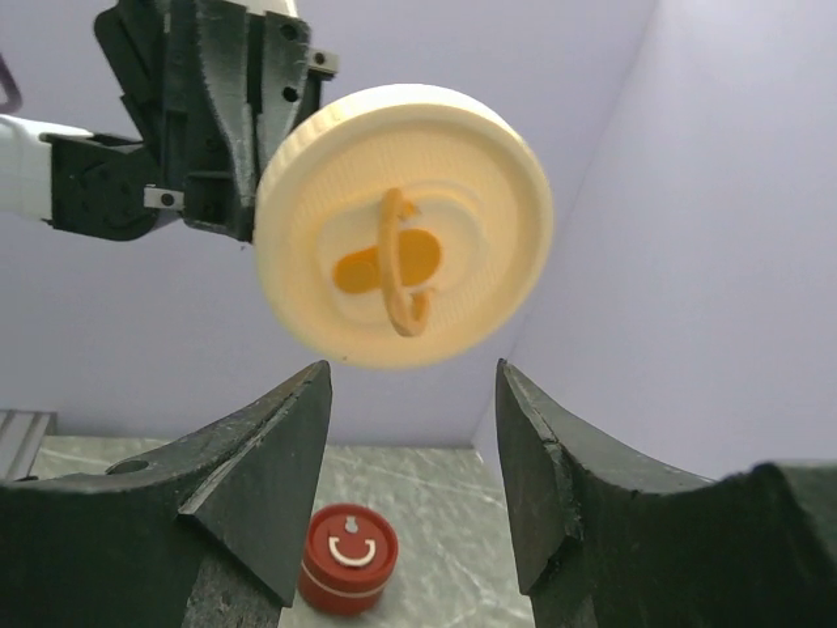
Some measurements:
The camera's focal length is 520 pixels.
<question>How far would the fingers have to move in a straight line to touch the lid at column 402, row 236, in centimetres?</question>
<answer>6.0</answer>
